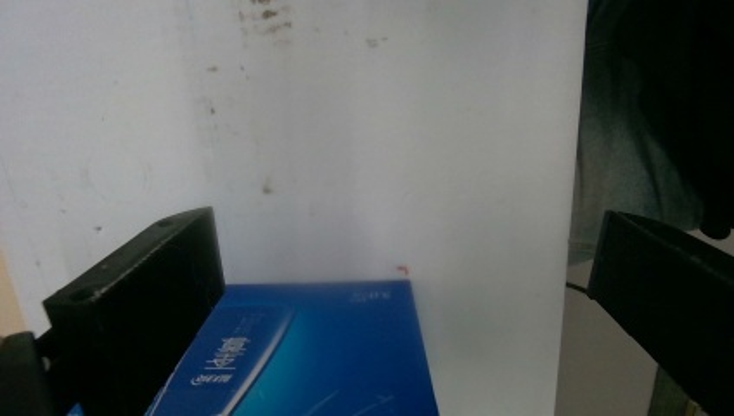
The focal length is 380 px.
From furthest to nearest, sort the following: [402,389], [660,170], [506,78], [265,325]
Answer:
1. [660,170]
2. [506,78]
3. [265,325]
4. [402,389]

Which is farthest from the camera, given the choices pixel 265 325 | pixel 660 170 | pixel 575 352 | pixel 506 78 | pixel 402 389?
pixel 575 352

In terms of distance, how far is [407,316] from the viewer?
0.901 ft

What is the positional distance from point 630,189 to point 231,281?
0.420 m

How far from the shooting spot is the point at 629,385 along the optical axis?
1.088 meters

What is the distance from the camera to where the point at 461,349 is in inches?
13.83

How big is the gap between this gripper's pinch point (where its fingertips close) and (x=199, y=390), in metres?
0.165

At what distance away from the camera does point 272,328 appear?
0.867 feet

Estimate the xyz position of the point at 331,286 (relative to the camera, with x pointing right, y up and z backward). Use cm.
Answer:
(-3.1, -6.8, -32.7)

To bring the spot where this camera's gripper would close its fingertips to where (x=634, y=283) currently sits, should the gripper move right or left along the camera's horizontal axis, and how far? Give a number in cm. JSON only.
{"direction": "right", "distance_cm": 4.8}

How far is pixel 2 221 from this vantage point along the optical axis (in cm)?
32.6

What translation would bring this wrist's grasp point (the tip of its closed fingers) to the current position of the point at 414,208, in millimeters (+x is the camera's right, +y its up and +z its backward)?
(30, 7, -205)

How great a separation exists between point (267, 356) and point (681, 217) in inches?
17.72

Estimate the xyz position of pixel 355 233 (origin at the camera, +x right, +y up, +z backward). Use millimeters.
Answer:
(-10, -21, -324)

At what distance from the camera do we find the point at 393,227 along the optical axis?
323mm

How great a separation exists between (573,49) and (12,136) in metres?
0.454

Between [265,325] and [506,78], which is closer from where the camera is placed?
[265,325]

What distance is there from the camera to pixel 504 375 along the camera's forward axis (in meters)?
0.358

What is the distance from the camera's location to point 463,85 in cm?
29.3

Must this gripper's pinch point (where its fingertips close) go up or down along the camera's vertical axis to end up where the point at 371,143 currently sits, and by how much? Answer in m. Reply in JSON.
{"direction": "up", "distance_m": 0.060}

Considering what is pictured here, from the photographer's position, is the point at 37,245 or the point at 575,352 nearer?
the point at 37,245

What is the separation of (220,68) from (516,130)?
23.9 cm

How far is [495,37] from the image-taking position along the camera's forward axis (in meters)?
0.284

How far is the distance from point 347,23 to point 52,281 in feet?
1.136

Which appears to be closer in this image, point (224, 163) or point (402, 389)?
point (402, 389)

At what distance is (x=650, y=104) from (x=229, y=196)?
41.2cm

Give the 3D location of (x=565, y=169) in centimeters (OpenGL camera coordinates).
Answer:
(16.3, 3.2, -30.8)
